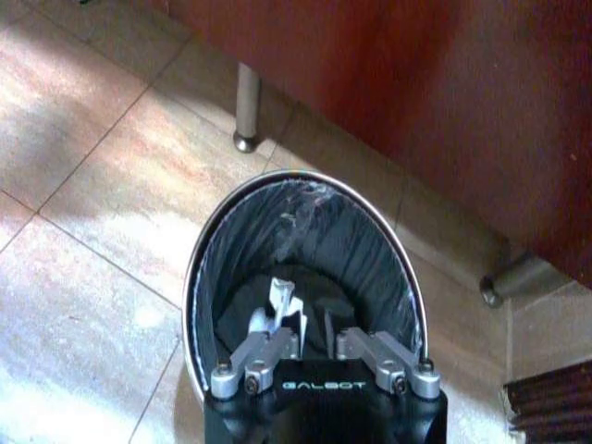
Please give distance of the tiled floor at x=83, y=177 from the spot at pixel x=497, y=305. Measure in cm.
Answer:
89 centimeters
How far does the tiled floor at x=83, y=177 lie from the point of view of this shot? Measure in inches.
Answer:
23 inches
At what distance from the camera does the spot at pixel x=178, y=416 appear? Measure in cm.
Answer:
48 centimeters
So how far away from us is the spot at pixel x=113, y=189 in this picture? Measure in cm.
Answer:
58 centimeters
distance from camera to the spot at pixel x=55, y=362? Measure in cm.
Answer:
46 centimeters
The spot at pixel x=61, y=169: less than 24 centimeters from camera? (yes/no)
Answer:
no
